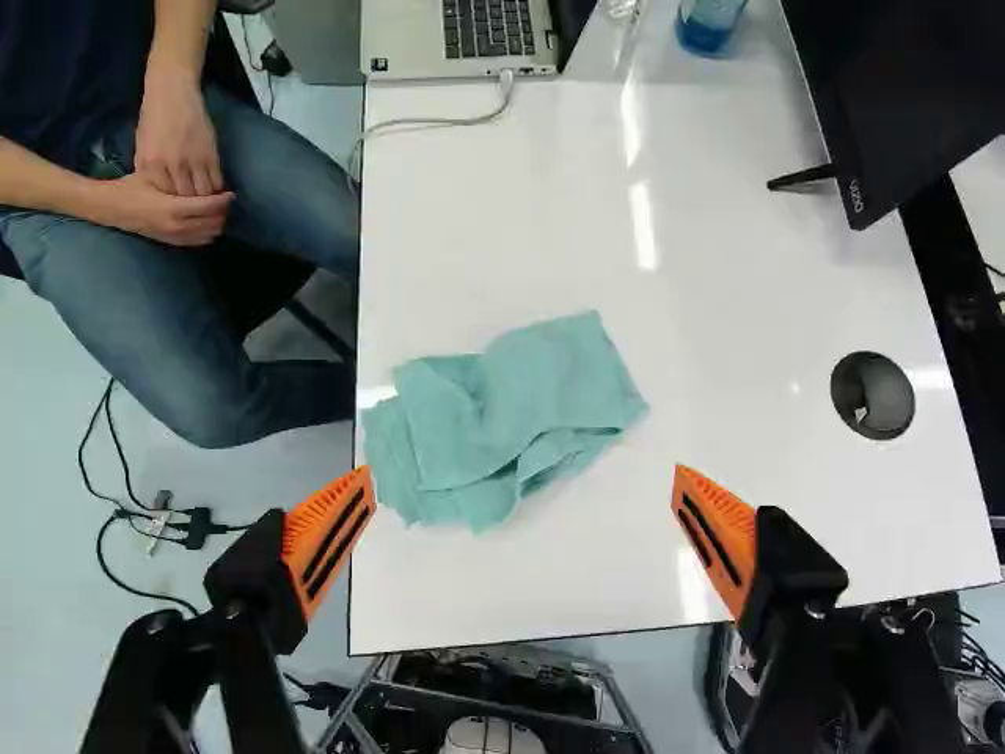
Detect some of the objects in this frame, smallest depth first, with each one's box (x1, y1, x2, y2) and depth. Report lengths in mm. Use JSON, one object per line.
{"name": "teal cloth", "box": [363, 311, 647, 531], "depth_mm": 316}
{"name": "silver laptop", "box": [361, 0, 561, 80], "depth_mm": 420}
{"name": "black chair", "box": [0, 0, 355, 363], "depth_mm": 672}
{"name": "black power cable", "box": [283, 672, 350, 715], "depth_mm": 957}
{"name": "black power cable", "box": [77, 379, 251, 550], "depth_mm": 1023}

